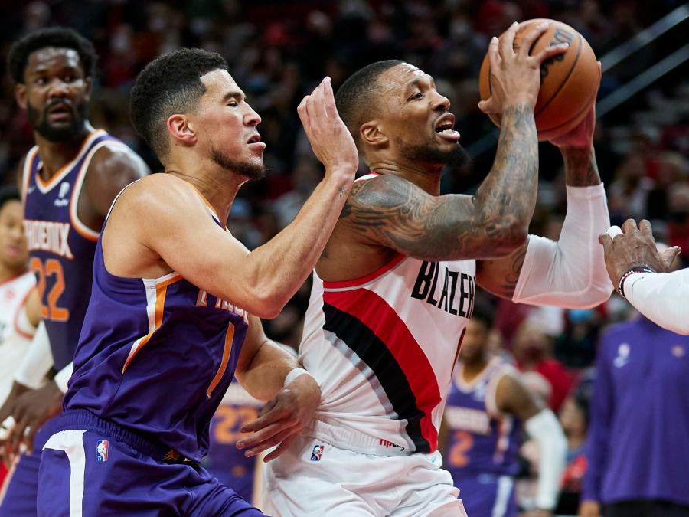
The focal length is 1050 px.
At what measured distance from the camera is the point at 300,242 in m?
3.16

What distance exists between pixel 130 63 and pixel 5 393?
33.7 ft

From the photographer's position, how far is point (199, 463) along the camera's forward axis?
3.62 m

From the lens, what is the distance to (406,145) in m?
3.97

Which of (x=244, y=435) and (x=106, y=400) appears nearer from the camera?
(x=106, y=400)

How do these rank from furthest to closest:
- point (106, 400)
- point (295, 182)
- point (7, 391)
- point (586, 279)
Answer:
point (295, 182) > point (7, 391) > point (586, 279) > point (106, 400)

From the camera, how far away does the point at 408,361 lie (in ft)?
12.5

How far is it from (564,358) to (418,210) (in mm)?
7003

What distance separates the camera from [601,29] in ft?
43.7

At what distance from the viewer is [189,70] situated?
3716 mm

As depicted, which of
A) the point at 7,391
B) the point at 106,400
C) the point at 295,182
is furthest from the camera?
the point at 295,182

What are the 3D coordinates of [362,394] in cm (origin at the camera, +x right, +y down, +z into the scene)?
(7, 49, 382)

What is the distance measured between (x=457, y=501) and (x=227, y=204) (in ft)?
4.46

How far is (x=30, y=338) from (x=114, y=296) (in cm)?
355

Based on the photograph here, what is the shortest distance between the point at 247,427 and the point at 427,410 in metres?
0.67

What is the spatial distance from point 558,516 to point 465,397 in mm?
1498

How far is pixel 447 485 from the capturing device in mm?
3863

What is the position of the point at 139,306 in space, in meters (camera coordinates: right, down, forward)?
(-0.65, 0.15, 3.36)

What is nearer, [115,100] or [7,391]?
[7,391]

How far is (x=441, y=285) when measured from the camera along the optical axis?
3906mm

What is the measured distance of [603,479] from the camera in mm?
7180

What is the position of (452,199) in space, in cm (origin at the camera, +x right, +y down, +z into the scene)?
(38, -20, 365)

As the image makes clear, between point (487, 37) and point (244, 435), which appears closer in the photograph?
point (244, 435)
